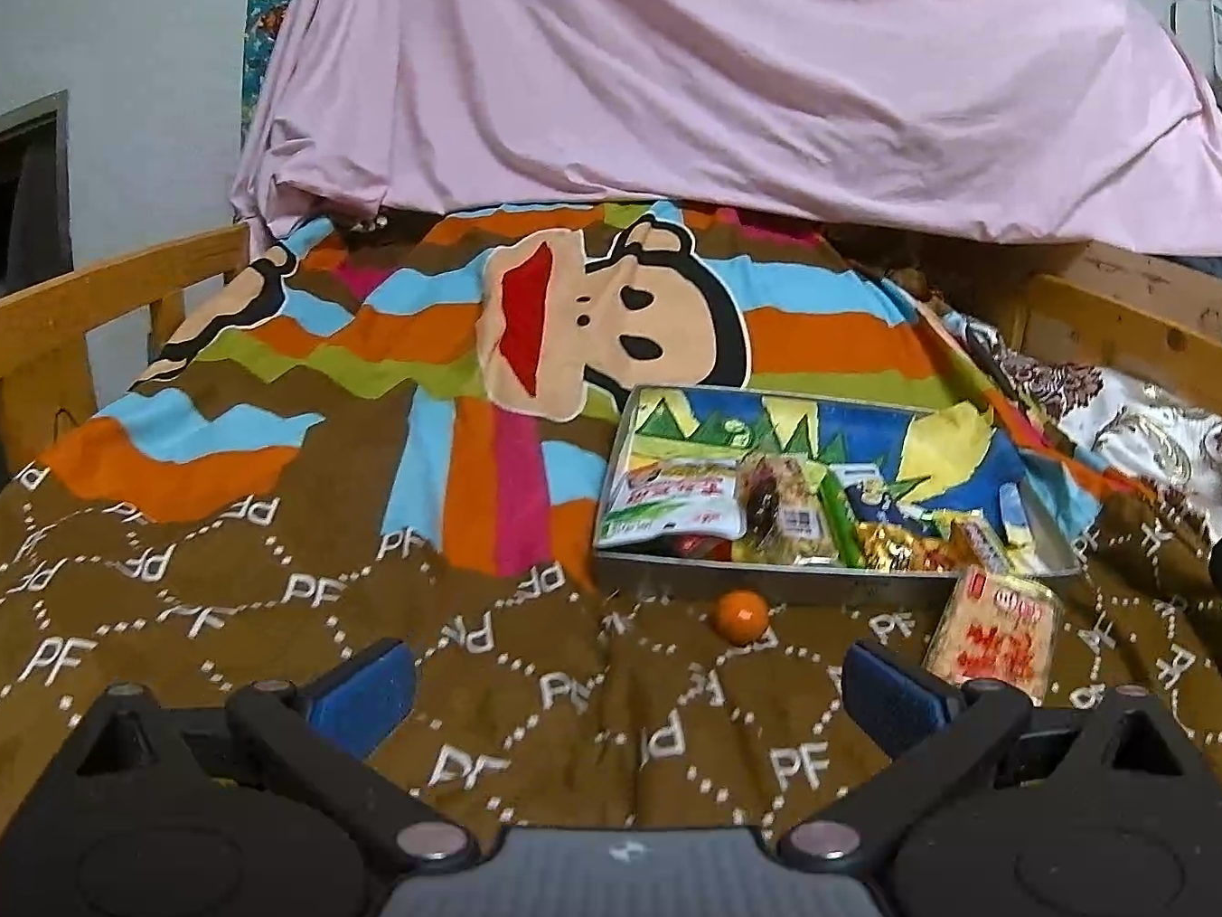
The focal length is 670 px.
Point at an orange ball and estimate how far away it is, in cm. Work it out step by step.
Pixel: (742, 613)
Opposite edges: (717, 599), (765, 632)
Span in the image = √((765 − 717)² + (632 − 599)²) = 58 px
Actual span ≈ 3.6 cm
Depth = focal length × actual span / span in the image = 670 × 3.6 / 58 = 41.6 cm
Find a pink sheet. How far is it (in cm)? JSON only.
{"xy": [715, 37], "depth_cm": 75.7}
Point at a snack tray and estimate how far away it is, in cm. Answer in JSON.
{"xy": [805, 571], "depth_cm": 41.3}
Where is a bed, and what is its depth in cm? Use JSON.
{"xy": [173, 580], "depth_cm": 29.0}
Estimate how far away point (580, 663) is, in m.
0.346
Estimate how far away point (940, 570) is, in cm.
43.4
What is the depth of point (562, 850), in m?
0.058
